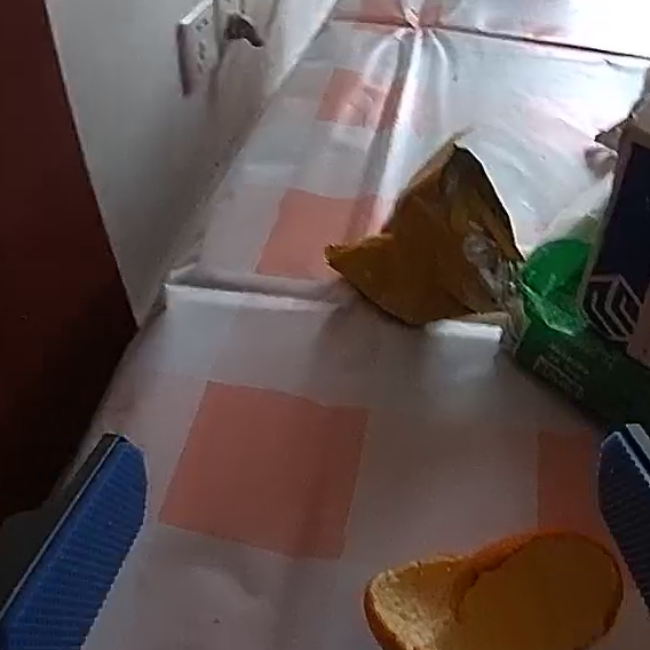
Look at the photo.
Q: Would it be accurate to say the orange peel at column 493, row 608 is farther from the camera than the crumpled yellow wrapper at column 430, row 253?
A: no
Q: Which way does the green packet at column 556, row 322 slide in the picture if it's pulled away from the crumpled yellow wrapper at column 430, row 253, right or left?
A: right
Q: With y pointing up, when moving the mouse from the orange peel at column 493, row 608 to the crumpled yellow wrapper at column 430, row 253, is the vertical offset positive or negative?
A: positive
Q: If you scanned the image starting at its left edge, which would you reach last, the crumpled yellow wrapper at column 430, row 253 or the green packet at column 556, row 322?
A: the green packet
